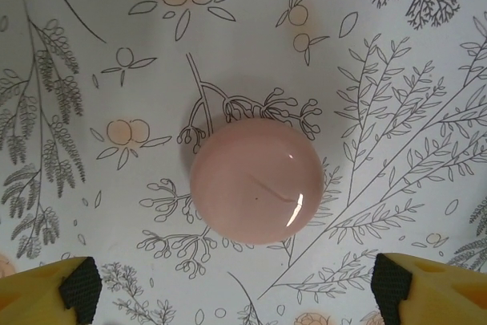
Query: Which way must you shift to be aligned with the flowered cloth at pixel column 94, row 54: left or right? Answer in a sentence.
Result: From the hand's current position, the flowered cloth at pixel column 94, row 54 is to the left.
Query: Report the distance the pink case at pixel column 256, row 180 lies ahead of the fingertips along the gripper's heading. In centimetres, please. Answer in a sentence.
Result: The forward offset of the pink case at pixel column 256, row 180 from the gripper's fingertips along the gripper's axis is 2.7 cm.
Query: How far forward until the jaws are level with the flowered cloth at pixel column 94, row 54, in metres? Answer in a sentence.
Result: The fingertips would draw level with the flowered cloth at pixel column 94, row 54 after a forward move of 0.049 m.
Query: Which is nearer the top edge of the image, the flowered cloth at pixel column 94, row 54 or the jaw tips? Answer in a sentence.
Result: The flowered cloth at pixel column 94, row 54 is nearer the top of the image than the jaw tips.
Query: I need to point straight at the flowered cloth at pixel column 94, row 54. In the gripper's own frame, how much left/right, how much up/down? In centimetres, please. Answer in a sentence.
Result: To line the gripper up with the flowered cloth at pixel column 94, row 54 in its own frame, it should move 5.1 cm to the left and 5.5 cm up.
